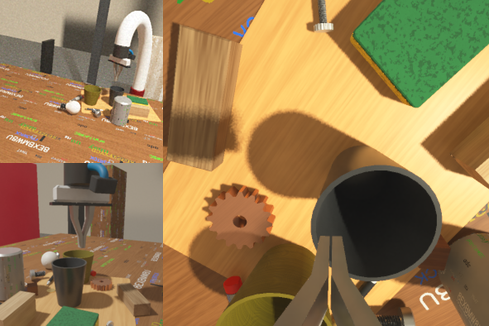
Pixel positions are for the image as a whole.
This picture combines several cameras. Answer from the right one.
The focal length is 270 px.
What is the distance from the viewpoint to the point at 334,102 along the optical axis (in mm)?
227

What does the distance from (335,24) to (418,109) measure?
0.093m

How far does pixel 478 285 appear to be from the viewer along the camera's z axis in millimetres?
209

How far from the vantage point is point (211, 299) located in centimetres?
28.9

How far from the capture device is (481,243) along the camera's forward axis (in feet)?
0.798

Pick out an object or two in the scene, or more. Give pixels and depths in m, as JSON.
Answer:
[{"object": "gear", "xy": [238, 225], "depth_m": 0.248}, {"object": "block", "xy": [202, 98], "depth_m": 0.201}, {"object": "cup", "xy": [377, 214], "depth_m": 0.222}, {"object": "bolt", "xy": [323, 16], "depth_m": 0.200}, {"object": "sponge", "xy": [438, 27], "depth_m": 0.181}, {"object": "cube", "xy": [437, 256], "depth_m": 0.241}]

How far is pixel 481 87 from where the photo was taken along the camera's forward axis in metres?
0.221

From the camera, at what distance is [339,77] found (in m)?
0.221

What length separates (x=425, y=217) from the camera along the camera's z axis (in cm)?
16.9

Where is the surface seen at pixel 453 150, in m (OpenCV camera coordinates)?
(0.111, -0.010, 0.234)

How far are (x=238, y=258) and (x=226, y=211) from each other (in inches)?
2.37

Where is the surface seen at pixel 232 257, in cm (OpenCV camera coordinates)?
(-9.2, 9.4, 27.2)

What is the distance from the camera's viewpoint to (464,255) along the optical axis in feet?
0.787
